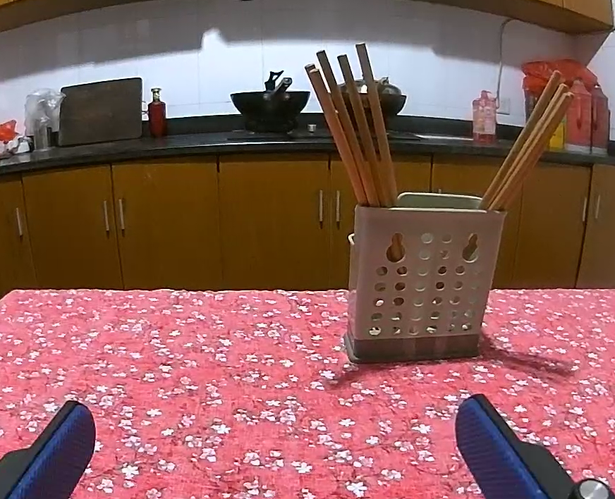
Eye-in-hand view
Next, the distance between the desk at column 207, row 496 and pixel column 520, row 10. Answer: 2.33 m
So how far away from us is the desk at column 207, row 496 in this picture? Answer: 0.22 m
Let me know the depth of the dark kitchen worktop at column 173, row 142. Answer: 1.54 m
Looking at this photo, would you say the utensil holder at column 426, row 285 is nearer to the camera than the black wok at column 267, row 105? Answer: Yes
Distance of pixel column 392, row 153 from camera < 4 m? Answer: Yes
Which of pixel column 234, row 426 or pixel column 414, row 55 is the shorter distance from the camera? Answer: Pixel column 234, row 426
